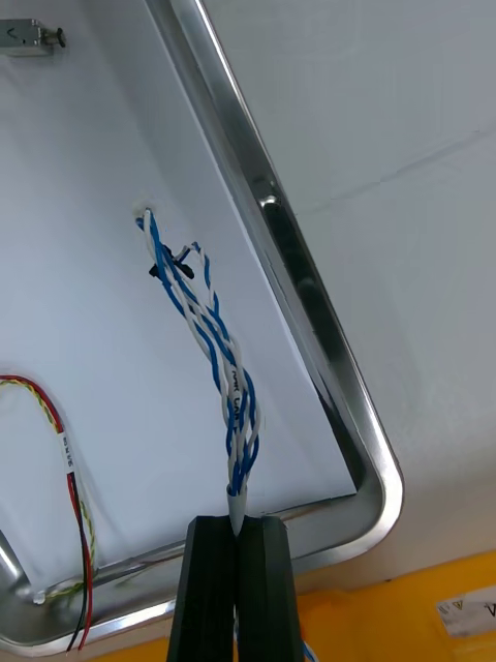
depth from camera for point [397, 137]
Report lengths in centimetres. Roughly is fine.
Depth: 18 centimetres.
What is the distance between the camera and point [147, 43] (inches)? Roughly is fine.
It's 7 inches away.
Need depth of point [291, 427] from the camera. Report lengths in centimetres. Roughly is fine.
I'd say 22 centimetres.
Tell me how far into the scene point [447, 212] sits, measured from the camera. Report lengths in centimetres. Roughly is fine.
19 centimetres, roughly.
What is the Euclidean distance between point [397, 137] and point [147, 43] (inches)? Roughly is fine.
Somewhere around 5 inches.
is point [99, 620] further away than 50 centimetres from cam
No
